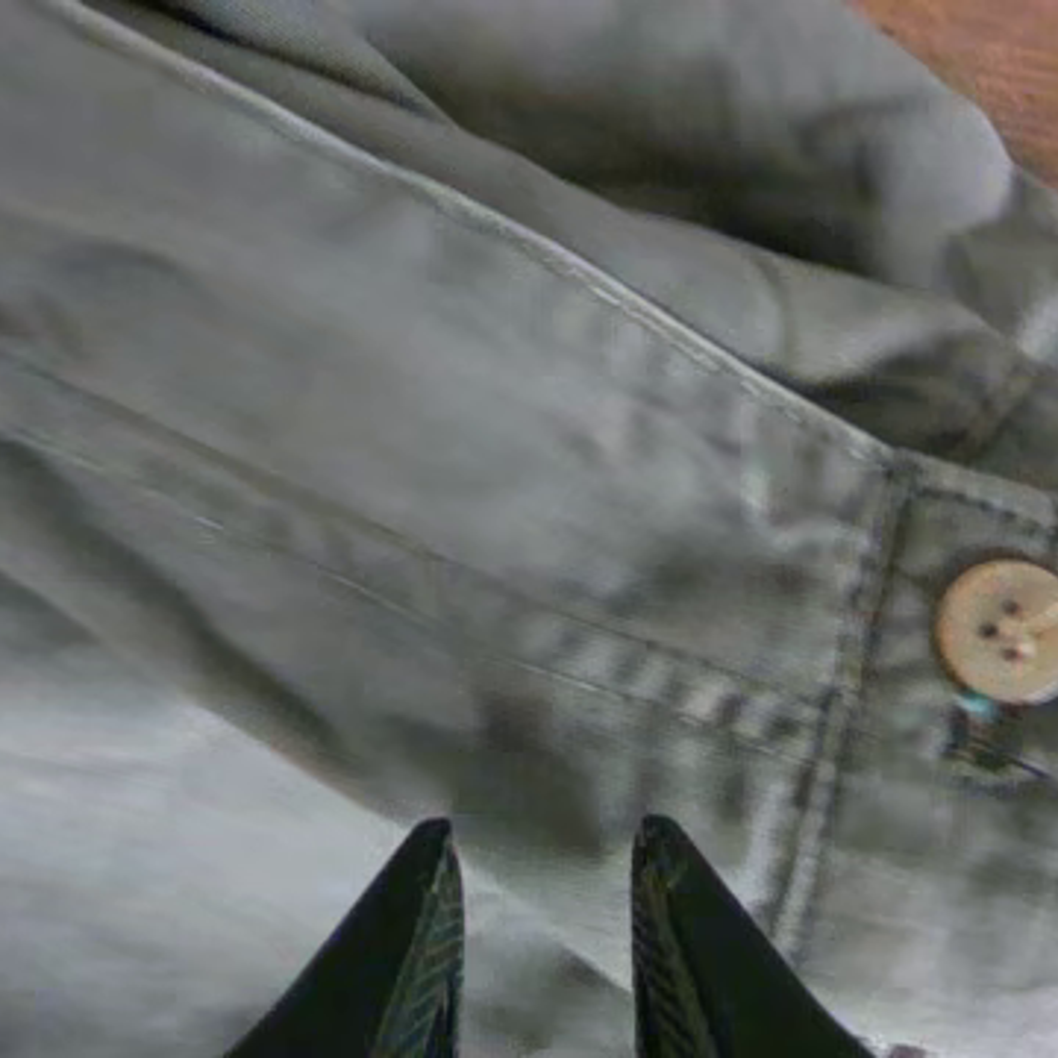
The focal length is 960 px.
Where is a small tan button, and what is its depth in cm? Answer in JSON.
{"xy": [1012, 615], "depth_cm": 10.6}
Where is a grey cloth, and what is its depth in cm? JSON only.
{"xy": [72, 486], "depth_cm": 10.2}
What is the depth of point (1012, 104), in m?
0.183
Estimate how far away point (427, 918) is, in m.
0.079
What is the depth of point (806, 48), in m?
0.124
